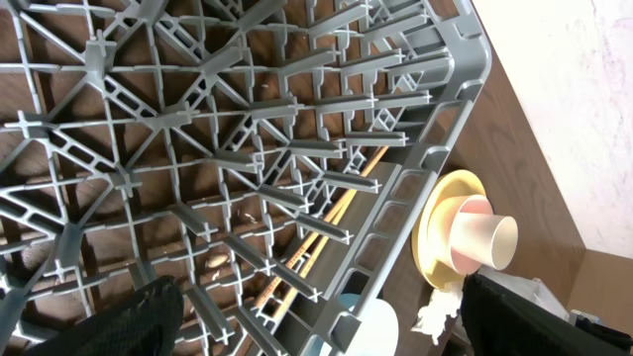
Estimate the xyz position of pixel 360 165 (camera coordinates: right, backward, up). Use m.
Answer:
(0.050, -0.368, 0.014)

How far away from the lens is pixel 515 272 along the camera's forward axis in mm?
680

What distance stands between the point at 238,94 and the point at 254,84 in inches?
0.83

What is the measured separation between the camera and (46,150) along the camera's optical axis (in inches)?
8.58

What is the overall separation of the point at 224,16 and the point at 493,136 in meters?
0.500

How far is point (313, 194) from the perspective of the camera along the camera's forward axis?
0.340m

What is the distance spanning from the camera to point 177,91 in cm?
26.1

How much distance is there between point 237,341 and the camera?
315 mm

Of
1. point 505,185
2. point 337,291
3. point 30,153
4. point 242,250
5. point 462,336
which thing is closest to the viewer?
point 30,153

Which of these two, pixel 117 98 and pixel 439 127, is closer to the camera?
pixel 117 98

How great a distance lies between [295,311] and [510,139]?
1.718ft

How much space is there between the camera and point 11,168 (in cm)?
21.0

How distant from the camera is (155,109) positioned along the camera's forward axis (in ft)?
0.833

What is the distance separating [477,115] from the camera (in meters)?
0.535

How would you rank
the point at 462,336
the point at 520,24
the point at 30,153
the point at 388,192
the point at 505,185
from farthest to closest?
the point at 505,185, the point at 462,336, the point at 520,24, the point at 388,192, the point at 30,153

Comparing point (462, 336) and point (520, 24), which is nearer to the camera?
point (520, 24)

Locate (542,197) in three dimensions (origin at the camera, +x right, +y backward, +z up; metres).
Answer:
(0.514, -0.722, -0.044)

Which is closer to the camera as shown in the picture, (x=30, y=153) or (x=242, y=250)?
(x=30, y=153)

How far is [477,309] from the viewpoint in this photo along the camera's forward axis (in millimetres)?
82

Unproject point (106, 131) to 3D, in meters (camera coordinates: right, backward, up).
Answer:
(-0.155, -0.236, 0.035)

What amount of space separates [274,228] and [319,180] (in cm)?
6.9

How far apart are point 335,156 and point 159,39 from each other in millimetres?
166

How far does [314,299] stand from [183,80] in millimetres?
214
